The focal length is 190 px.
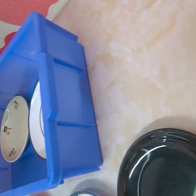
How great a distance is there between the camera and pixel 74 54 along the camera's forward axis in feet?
1.135

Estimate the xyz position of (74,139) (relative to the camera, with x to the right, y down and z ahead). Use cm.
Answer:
(-3.1, 5.5, 27.7)

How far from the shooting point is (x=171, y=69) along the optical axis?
9.38 inches

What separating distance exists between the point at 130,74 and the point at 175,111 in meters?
0.089

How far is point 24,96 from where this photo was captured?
1.713ft

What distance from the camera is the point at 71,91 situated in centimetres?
30.4

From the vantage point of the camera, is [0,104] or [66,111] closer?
[66,111]

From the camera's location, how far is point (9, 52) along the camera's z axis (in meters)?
0.377

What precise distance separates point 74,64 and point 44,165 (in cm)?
21.3

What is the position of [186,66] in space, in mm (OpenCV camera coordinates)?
(108, -36, 224)

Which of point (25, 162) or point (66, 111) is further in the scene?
point (25, 162)

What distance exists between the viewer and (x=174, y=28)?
0.243m

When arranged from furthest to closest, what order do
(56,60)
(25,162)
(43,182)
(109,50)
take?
(25,162)
(109,50)
(56,60)
(43,182)

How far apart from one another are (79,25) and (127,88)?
7.21 inches

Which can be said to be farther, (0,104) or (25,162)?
(0,104)

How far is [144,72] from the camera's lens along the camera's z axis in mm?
268

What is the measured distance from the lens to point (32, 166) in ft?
1.486

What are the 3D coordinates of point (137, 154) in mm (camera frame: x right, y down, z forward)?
(52, 67, 235)

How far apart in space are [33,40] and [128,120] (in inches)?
8.30

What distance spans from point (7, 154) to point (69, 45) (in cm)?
33.0

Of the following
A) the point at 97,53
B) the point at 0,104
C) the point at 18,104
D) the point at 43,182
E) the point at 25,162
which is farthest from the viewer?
the point at 0,104

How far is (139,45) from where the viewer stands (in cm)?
28.2

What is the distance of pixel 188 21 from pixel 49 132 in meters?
0.213
